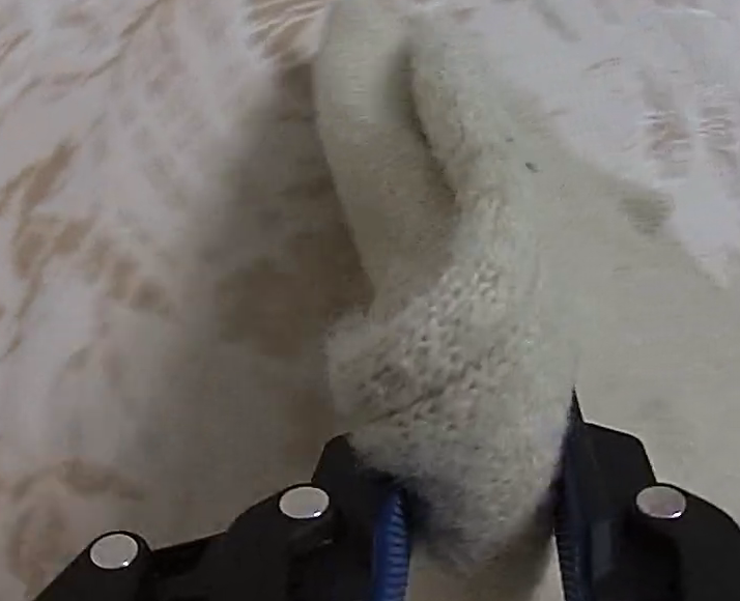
Is the gap between the camera and pixel (342, 503) smaller than 5 cm? Yes or no?
no
How long would a straight line from pixel (329, 203) to pixel (520, 103) be? Roughly is fine.
14 cm
From pixel (695, 577), how far is pixel (600, 384)? Roughly is fine.
22 cm
Which object lies further away from the lens, pixel (632, 106) or pixel (117, 491)?
pixel (632, 106)
Which object, pixel (329, 203) or pixel (520, 103), has more distance to the camera?
pixel (520, 103)
pixel (695, 577) further from lens than pixel (600, 384)
Yes or no?
no
Based on this photo, what's the distance between pixel (632, 106) and pixel (342, 503)? Roughly is fine.
37 cm
